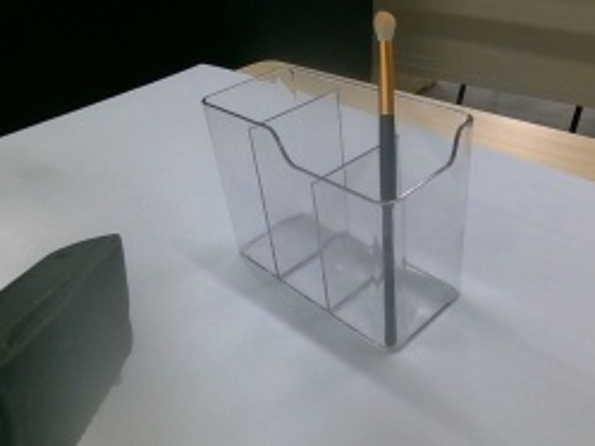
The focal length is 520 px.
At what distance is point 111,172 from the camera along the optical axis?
0.439 meters

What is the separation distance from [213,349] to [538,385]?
0.496 ft

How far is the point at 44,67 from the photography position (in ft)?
2.949

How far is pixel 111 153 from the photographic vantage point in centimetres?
46.9

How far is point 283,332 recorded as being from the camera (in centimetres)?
26.5

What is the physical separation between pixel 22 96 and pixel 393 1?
46.93 inches

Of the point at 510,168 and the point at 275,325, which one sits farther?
the point at 510,168

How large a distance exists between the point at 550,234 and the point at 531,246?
0.058ft

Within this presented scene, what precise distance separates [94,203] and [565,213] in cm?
33.0

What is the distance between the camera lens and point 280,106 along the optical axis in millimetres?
295

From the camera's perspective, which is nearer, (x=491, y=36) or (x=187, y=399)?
(x=187, y=399)

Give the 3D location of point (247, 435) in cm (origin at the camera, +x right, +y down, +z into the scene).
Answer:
(-2.1, 8.9, 21.9)

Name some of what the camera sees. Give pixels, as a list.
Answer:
- clear box [340,215]

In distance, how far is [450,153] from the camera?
22.8 cm

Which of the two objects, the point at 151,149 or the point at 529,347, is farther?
the point at 151,149

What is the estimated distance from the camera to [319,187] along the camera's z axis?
220mm

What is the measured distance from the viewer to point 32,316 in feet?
0.207

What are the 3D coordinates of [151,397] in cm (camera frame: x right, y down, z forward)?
(-6.7, 8.1, 24.3)
